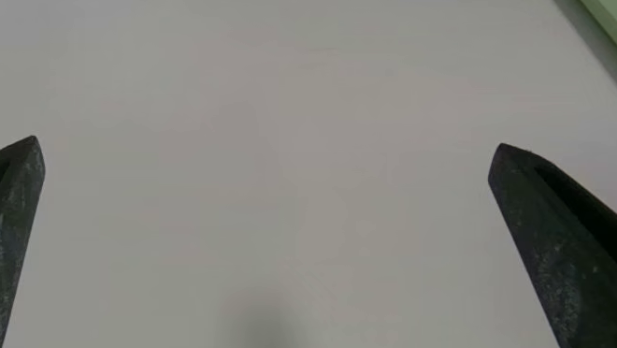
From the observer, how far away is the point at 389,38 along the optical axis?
326 millimetres

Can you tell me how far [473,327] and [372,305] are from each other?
0.106ft

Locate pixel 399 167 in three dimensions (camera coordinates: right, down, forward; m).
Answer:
(0.036, -0.002, 0.256)

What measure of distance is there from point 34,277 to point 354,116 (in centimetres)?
15.3

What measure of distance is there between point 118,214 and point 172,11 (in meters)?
0.15

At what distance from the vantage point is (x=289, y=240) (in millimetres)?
223

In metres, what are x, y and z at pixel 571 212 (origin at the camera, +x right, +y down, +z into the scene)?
(0.042, 0.006, 0.106)

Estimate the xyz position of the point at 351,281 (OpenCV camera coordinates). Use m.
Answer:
(0.014, 0.037, 0.213)

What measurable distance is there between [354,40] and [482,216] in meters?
0.13

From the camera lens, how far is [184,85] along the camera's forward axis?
285 millimetres

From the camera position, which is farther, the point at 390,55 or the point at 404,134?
the point at 390,55

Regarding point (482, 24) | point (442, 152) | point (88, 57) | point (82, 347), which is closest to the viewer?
point (82, 347)

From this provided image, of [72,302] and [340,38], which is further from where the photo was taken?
[340,38]

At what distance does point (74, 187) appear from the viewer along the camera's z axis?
9.12 inches

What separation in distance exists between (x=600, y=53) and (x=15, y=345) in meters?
0.30

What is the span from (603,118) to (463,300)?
13.1 centimetres

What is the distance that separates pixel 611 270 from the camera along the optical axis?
92 millimetres

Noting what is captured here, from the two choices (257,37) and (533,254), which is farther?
(257,37)

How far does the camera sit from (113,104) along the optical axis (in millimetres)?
272

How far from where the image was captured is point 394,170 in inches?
10.01

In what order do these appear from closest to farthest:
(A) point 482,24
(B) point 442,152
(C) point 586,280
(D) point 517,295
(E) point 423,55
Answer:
1. (C) point 586,280
2. (D) point 517,295
3. (B) point 442,152
4. (E) point 423,55
5. (A) point 482,24

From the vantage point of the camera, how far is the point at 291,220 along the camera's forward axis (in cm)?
23.0

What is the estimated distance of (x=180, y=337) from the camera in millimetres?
190
